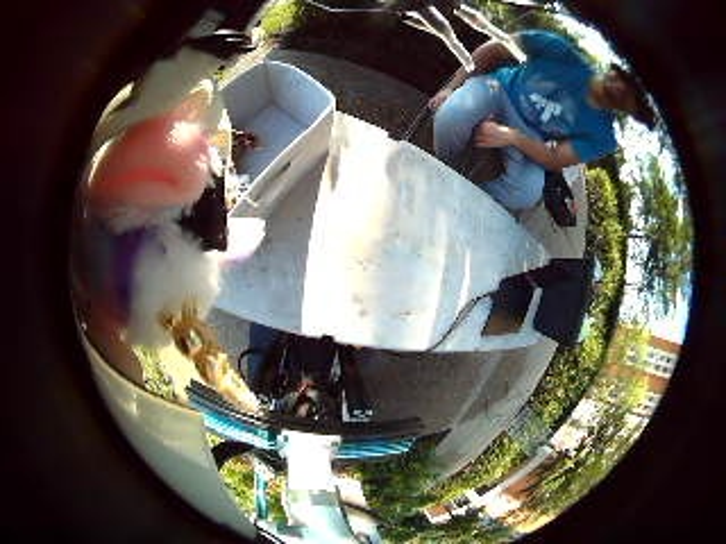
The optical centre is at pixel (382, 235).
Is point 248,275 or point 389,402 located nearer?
point 248,275

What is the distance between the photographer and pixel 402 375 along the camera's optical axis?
1081 mm

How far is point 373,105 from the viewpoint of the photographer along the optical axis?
35.25 inches

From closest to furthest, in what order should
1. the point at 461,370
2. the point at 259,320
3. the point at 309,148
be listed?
the point at 309,148
the point at 259,320
the point at 461,370

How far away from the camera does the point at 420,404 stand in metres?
1.165

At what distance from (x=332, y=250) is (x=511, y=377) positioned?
2.911 metres

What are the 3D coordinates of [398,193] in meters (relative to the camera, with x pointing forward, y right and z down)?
(0.438, 0.053, -0.154)

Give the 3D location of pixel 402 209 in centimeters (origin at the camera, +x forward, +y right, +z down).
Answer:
(44.4, 6.5, -11.2)

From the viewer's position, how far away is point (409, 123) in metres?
0.976

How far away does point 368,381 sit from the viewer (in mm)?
1012

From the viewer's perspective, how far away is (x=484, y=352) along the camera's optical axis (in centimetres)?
132.9

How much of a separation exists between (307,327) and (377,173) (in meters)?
0.439

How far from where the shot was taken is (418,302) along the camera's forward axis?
48.1 centimetres

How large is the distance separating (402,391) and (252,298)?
1.325m

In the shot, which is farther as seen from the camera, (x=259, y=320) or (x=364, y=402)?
(x=259, y=320)

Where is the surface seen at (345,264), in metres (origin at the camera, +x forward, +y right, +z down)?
(0.412, -0.078, 0.030)

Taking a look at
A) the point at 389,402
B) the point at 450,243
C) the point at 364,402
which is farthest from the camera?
the point at 389,402

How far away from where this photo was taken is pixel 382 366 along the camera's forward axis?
1.031 m

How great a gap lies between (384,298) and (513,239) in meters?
0.607

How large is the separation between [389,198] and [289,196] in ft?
0.808

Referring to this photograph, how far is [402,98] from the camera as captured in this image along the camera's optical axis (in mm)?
945

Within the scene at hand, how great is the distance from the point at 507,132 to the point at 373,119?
0.825 m
